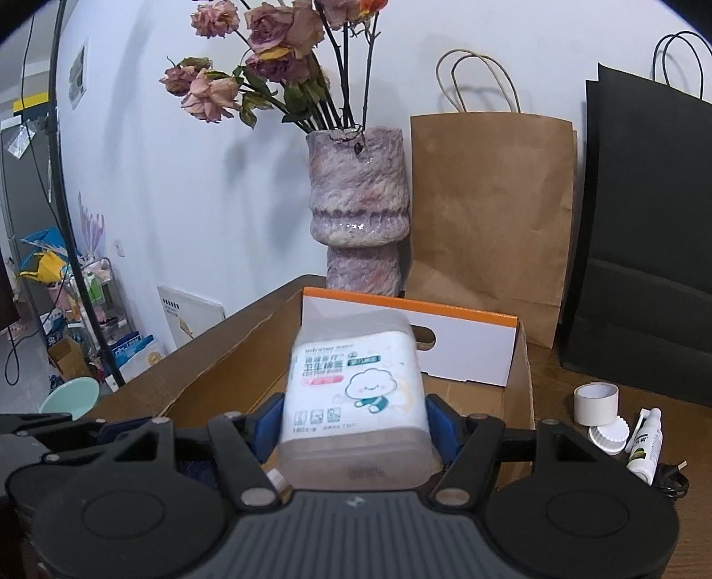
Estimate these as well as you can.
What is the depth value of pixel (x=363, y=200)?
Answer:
Roughly 0.376 metres.
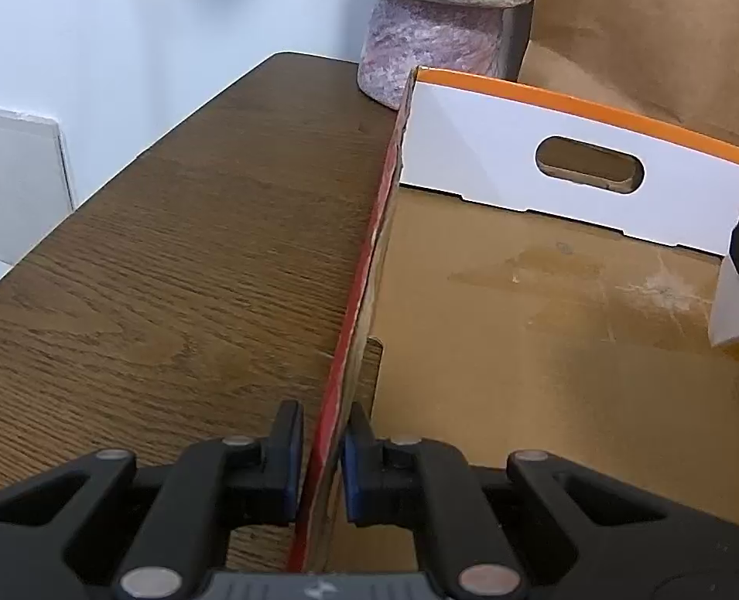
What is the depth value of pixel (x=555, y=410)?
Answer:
Roughly 0.233 metres.
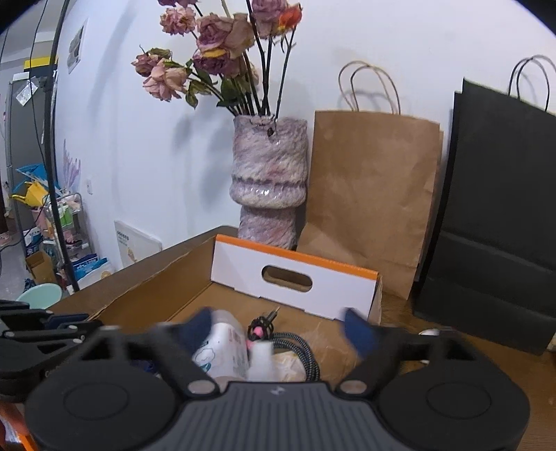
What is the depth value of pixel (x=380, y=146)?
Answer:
Roughly 0.340 metres.
